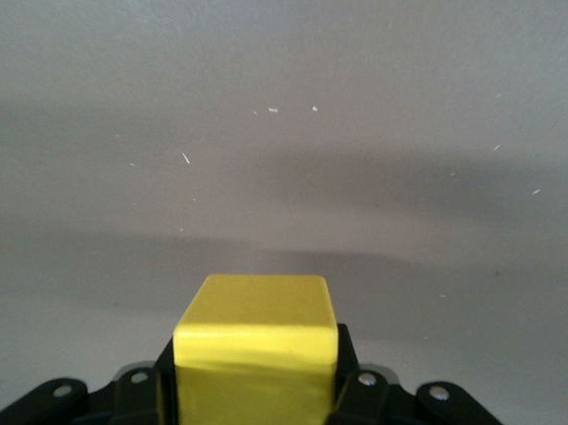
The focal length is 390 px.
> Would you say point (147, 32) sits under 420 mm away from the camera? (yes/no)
yes
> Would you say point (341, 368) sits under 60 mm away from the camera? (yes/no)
no
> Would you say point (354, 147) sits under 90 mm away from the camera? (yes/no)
no
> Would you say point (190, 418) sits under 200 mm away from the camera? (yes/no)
yes
